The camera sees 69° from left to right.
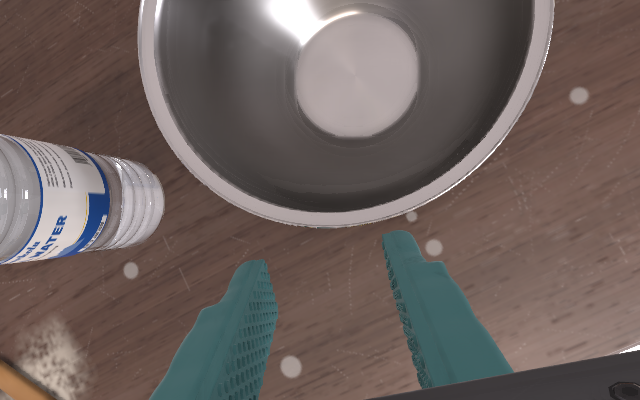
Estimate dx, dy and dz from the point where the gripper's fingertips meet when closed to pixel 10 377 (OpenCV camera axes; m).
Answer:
(-0.231, 0.102, 0.159)

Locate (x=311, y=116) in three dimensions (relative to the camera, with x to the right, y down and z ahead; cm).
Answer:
(-0.6, -5.5, 30.4)

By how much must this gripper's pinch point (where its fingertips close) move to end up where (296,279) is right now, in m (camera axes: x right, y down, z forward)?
(-0.019, 0.023, 0.122)

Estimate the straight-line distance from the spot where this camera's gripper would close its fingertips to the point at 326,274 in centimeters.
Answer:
12.0

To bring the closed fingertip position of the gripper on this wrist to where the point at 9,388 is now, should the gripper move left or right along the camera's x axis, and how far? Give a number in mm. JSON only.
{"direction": "left", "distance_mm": 232}

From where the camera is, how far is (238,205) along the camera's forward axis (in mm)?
215

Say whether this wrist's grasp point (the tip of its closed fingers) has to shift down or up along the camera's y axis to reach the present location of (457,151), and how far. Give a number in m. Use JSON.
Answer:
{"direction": "up", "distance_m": 0.053}

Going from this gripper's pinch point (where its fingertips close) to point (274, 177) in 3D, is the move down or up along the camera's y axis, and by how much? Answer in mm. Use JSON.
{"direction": "up", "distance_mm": 42}

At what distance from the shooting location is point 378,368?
29.2 centimetres

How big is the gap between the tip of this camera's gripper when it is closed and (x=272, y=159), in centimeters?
10.9

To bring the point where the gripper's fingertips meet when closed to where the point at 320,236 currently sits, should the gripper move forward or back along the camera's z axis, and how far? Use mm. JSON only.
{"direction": "forward", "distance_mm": 120}

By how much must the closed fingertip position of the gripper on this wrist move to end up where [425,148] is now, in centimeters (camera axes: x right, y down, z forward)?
(5.6, -5.8, 7.7)

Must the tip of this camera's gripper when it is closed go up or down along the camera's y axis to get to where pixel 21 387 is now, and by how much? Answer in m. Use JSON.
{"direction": "down", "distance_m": 0.108}

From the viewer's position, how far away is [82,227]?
250 mm

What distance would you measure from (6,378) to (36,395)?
0.03 meters

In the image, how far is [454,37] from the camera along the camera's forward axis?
0.27m

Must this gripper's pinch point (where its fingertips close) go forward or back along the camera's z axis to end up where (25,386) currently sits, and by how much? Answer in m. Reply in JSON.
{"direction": "forward", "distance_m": 0.156}

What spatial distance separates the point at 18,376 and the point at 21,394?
0.044ft

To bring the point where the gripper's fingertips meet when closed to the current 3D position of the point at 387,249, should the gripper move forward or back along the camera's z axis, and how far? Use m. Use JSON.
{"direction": "back", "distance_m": 0.022}
